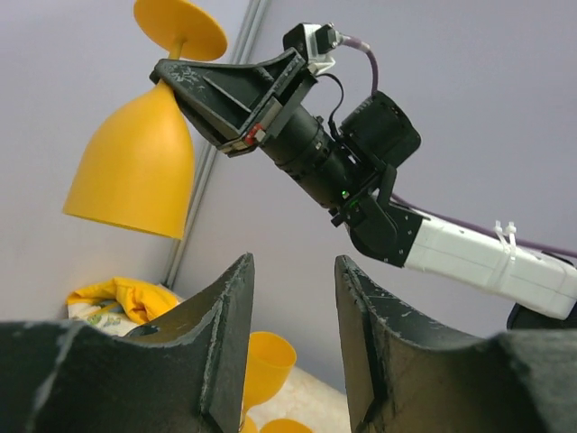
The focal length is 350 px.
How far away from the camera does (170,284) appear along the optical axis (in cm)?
96.7

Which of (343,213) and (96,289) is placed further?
(96,289)

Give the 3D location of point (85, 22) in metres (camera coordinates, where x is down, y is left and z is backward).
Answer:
(-0.285, 0.305, -0.510)

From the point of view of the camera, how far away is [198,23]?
26.8 cm

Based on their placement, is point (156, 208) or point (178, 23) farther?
point (178, 23)

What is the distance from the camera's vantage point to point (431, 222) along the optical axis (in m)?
0.33

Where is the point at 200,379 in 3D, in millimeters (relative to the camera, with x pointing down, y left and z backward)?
(30, 17, -65)

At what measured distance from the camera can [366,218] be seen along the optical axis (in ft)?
1.08

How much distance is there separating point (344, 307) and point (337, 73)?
76.4 centimetres

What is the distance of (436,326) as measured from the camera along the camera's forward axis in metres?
0.08

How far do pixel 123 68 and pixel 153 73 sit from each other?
15.92 inches

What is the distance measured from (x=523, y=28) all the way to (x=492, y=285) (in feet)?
1.89

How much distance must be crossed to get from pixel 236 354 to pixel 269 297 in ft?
2.62

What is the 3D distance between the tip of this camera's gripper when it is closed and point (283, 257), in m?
0.71

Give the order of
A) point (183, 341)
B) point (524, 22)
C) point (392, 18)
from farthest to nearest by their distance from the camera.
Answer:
point (392, 18), point (524, 22), point (183, 341)

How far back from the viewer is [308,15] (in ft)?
2.61

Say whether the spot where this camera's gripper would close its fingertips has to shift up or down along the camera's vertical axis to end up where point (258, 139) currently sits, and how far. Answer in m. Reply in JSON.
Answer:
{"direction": "up", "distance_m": 0.083}

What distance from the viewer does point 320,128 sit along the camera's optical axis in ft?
1.08

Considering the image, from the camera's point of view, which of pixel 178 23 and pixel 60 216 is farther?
pixel 60 216

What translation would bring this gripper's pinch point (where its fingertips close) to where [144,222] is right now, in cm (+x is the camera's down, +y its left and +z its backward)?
(-1.6, 9.8, -8.0)

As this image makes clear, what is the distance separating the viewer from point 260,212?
872mm

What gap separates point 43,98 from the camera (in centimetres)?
50.2

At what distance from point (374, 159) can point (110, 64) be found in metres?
0.49

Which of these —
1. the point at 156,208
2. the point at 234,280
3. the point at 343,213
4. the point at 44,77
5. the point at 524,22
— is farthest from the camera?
the point at 524,22

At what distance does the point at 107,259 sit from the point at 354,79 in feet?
2.17

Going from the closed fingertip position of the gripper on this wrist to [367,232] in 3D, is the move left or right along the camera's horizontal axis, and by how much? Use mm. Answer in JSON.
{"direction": "right", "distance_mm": 69}

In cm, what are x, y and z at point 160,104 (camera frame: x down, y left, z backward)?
(-8.1, 9.5, -25.2)
